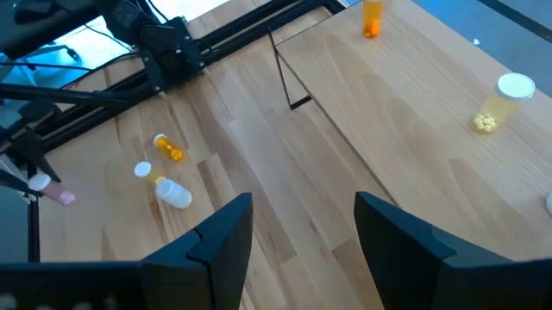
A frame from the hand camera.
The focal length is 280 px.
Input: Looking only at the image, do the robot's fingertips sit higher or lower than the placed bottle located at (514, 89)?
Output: Lower
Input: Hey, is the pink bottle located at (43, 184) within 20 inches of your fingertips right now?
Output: Yes
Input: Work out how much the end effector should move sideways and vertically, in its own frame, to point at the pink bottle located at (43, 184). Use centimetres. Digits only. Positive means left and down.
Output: 33, 11
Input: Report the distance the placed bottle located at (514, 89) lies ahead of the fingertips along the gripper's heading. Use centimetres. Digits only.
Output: 14
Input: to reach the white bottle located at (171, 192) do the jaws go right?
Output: No
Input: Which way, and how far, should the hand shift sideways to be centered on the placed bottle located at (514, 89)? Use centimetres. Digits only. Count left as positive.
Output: -18
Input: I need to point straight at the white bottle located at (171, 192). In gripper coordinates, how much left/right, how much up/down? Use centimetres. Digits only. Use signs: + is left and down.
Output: 18, 15
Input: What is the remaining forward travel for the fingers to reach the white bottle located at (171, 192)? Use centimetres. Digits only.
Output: 29
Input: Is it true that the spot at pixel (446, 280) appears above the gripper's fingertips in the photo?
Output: No
